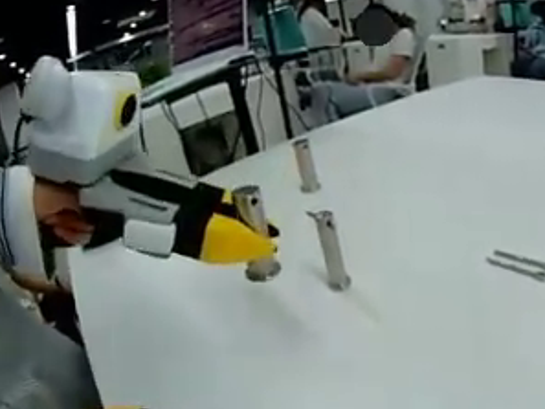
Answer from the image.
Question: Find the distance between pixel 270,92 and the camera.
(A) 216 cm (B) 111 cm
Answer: (A)

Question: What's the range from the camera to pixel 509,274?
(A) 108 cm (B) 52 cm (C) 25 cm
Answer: (C)

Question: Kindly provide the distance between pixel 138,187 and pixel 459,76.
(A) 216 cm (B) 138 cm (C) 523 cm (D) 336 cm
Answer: (D)

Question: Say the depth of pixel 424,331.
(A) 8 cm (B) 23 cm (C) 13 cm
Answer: (B)

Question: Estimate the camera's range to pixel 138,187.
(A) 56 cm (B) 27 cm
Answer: (B)

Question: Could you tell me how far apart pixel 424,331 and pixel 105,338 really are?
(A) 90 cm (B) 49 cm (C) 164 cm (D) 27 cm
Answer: (D)

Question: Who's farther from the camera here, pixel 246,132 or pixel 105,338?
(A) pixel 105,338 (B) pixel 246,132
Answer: (B)

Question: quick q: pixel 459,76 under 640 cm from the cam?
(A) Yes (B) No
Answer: (A)

